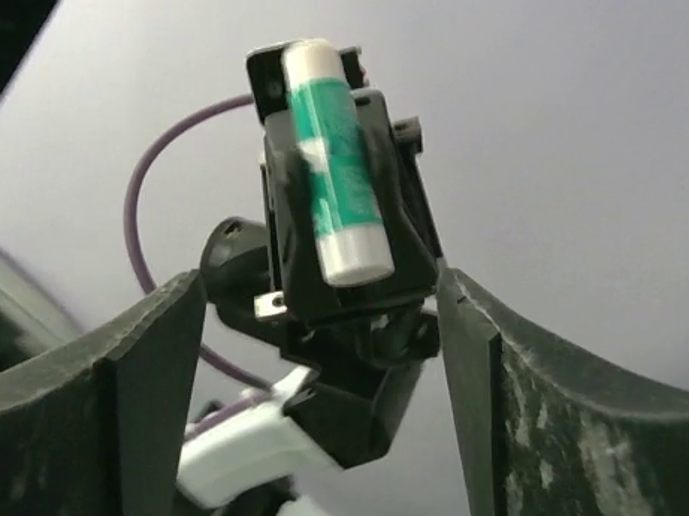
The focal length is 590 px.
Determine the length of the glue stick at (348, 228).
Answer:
Approximately 7.5 cm
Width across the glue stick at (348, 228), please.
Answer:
Approximately 1.6 cm
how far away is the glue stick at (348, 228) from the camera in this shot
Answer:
Approximately 15.9 cm
